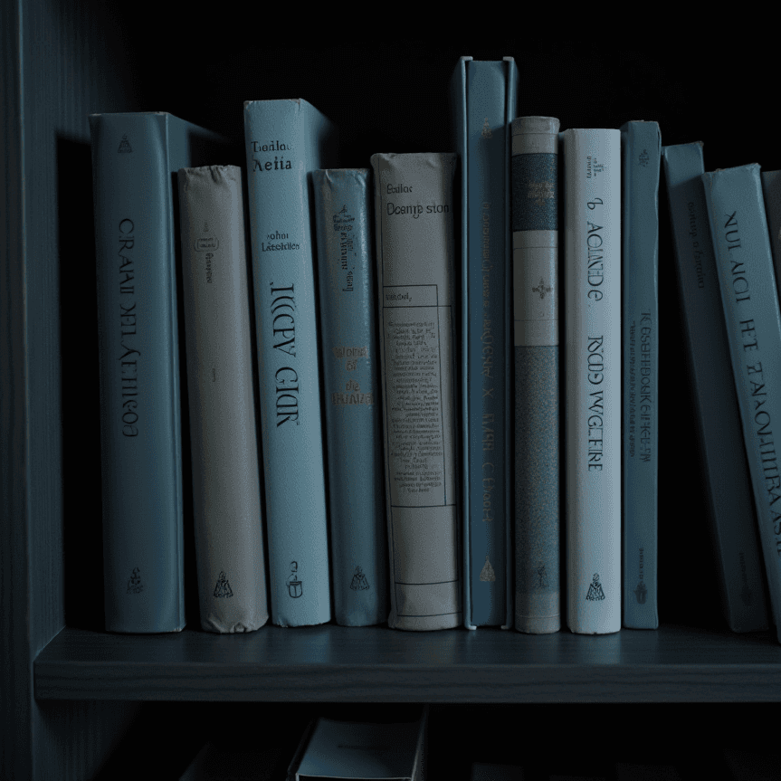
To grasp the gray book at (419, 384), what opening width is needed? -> around 30 millimetres
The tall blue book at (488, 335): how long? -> around 254 millimetres
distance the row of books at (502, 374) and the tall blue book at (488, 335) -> around 19 millimetres
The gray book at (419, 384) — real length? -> around 216 millimetres
